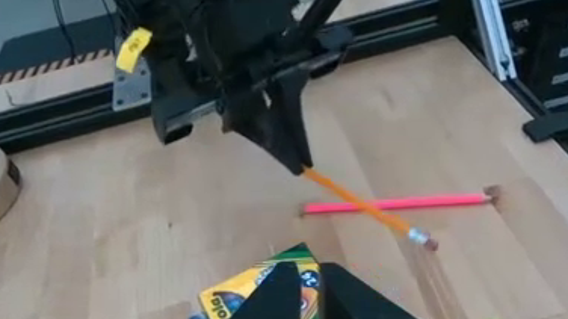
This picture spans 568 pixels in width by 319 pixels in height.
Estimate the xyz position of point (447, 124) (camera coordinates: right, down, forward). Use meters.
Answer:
(0.172, -0.036, 0.525)

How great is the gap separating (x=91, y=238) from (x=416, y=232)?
1.038ft

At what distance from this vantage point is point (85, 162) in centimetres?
57.3

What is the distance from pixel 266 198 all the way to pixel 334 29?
0.565 ft

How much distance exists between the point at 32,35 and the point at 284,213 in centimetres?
288.8

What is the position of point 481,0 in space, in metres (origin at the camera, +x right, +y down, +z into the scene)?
(0.222, -0.178, 0.575)

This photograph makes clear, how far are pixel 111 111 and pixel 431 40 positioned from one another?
41.4 centimetres

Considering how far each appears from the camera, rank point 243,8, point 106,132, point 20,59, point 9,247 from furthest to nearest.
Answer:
point 20,59, point 106,132, point 9,247, point 243,8

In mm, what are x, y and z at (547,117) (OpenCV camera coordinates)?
(262, -41, 501)

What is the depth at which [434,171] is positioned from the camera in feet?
1.574

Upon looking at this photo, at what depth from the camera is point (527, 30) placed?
0.670 meters

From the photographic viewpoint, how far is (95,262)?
0.461m

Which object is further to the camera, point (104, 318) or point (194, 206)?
point (194, 206)

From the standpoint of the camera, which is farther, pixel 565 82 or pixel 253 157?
pixel 565 82

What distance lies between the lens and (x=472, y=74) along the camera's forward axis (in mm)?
581

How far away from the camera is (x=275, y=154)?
408 millimetres

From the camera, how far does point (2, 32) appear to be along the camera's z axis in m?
2.946

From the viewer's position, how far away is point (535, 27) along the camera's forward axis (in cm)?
66.4

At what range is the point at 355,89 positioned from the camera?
23.38 inches

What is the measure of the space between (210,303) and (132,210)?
0.173 meters

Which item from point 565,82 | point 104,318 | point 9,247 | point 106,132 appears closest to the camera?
point 104,318

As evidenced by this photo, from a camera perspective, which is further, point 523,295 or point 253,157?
point 253,157

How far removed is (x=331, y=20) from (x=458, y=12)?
6.64 inches
